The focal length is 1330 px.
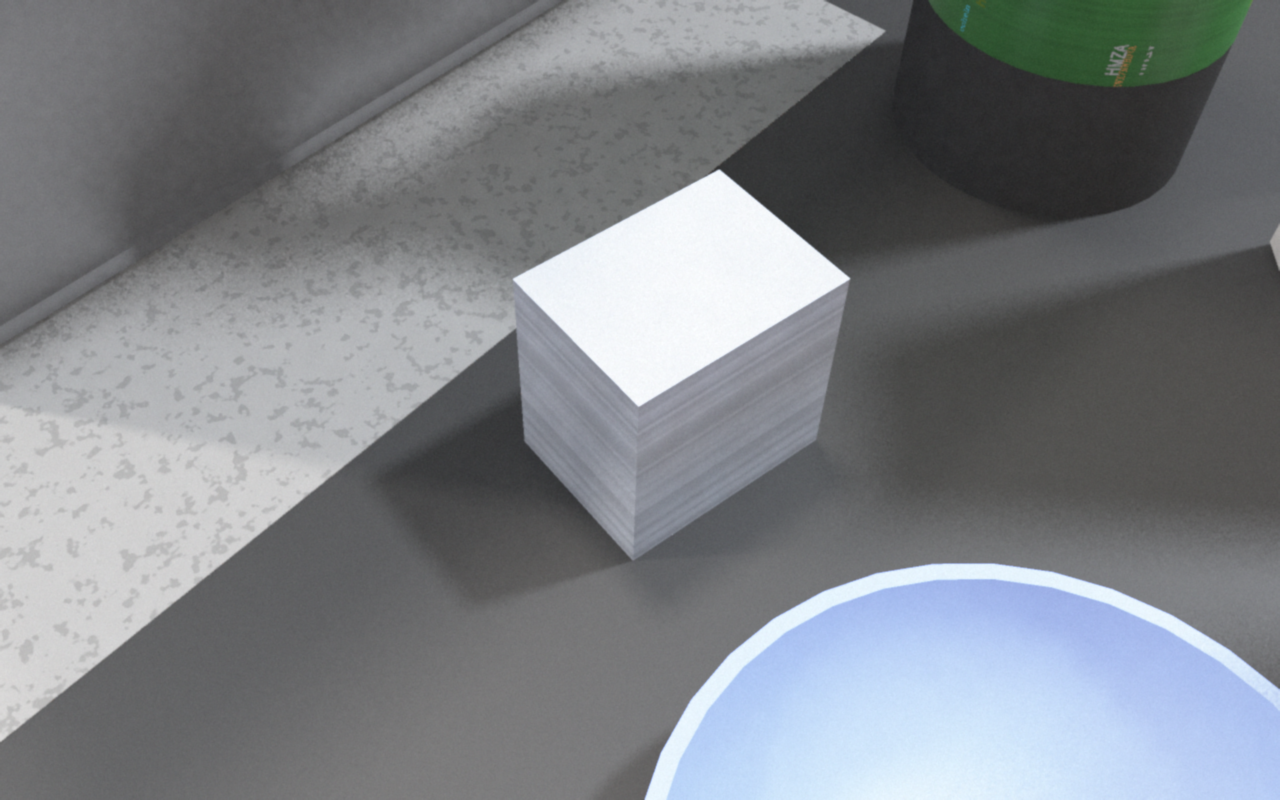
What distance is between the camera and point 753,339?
23.5 cm

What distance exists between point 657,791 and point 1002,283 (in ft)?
0.538

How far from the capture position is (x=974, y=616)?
0.753 ft

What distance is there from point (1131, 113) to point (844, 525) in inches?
4.73

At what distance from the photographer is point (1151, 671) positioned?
0.224 m

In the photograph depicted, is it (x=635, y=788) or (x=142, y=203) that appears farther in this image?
(x=142, y=203)

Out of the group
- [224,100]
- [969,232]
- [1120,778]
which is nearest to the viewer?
[1120,778]

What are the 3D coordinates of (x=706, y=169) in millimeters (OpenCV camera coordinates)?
(17, -58, 335)

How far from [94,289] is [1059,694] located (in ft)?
0.738

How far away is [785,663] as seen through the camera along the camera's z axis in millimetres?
221

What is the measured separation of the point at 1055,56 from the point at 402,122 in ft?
0.530

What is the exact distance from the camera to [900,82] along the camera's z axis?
342 mm

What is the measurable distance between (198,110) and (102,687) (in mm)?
118

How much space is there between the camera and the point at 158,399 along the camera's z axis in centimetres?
28.5

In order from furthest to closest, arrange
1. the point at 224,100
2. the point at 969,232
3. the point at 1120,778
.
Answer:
1. the point at 969,232
2. the point at 224,100
3. the point at 1120,778

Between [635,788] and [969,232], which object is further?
[969,232]

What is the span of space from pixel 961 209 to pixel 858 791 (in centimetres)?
15.8

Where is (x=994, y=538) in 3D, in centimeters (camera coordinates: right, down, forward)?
(7.2, 2.8, 26.8)

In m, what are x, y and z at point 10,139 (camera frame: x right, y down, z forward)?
(-0.111, -0.046, 0.234)

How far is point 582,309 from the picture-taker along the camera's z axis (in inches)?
9.35

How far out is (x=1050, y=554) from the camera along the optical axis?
0.872 feet

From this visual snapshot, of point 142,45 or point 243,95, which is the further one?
point 243,95

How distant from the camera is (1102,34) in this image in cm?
28.6
